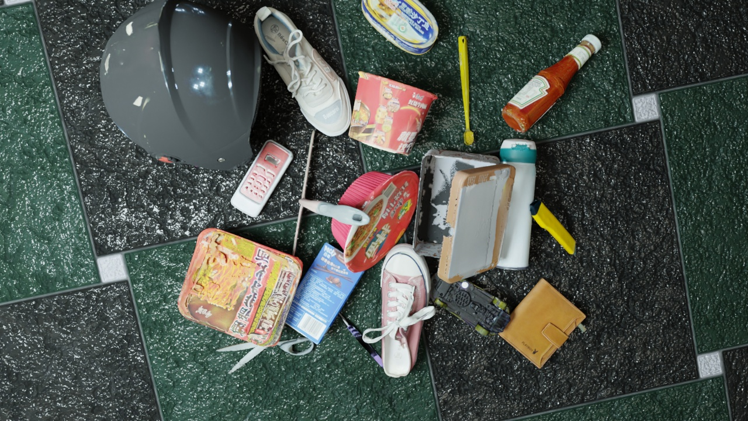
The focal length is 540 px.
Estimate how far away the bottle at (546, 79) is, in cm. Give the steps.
Edges: (508, 126), (597, 37)
True size parallel to the image plane ≈ 21.8 cm
Size in pixels = √((597 - 508)² + (126 - 37)²) = 126 px
Depth = focal length · true size / size in pixels = 540 · 21.8 / 126 = 93.4 cm
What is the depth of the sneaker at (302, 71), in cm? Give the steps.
Edges: (261, 7), (345, 131)
True size parallel to the image plane ≈ 24.9 cm
Size in pixels = √((345 - 261)² + (131 - 7)²) = 150 px
Depth = focal length · true size / size in pixels = 540 · 24.9 / 150 = 89.6 cm
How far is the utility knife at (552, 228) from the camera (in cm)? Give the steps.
Edges: (531, 203), (575, 252)
True size parallel to the image plane ≈ 11.5 cm
Size in pixels = √((575 - 531)² + (252 - 203)²) = 66 px
Depth = focal length · true size / size in pixels = 540 · 11.5 / 66 = 94.1 cm
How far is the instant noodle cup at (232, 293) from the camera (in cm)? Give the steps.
Edges: (187, 269), (290, 305)
True size parallel to the image plane ≈ 18.7 cm
Size in pixels = √((290 - 187)² + (305 - 269)²) = 109 px
Depth = focal length · true size / size in pixels = 540 · 18.7 / 109 = 92.6 cm
